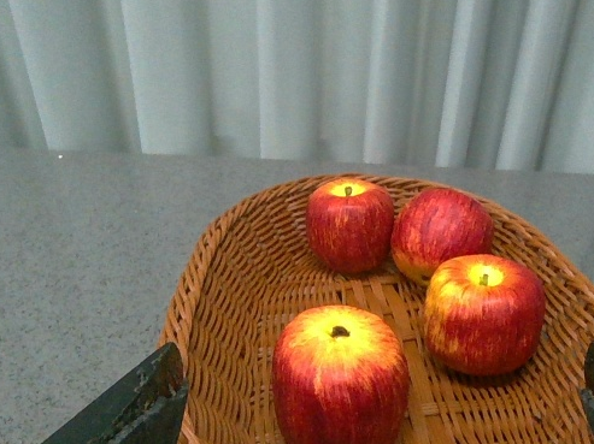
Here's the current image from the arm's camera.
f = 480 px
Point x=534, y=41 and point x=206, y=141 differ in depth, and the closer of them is point x=534, y=41.
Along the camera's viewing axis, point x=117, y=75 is 69.1 centimetres out.
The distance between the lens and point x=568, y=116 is 62.8 centimetres.
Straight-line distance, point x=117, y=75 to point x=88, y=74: 3.6 centimetres.
